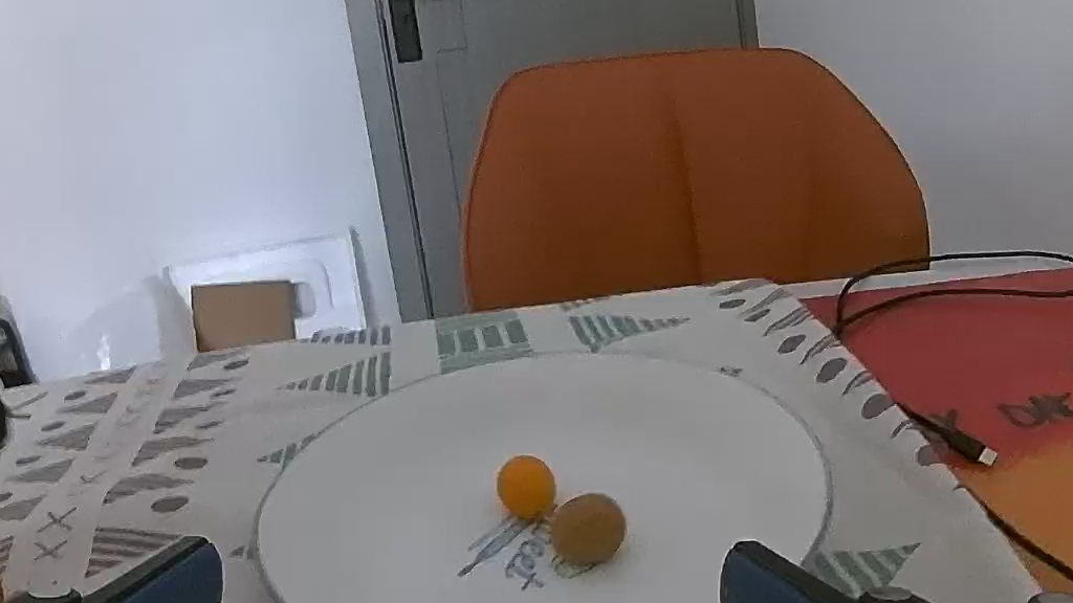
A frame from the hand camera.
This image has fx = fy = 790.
Scanning the photo bottom row first and moving up, which gets encountered later, the orange chair at (x=697, y=180) or the small orange fruit at (x=526, y=484)? the orange chair
Which direction, left or right, in the image should the small orange fruit at (x=526, y=484) be carried to place it onto the orange chair at (x=697, y=180)? right
Does the white plate at (x=707, y=431) come before or after the image centre in a left-to-right scan? after
To crop this photo so the small orange fruit at (x=526, y=484) stays in but the orange chair at (x=697, y=180) is cut off, which side should I trim from, left or right? right
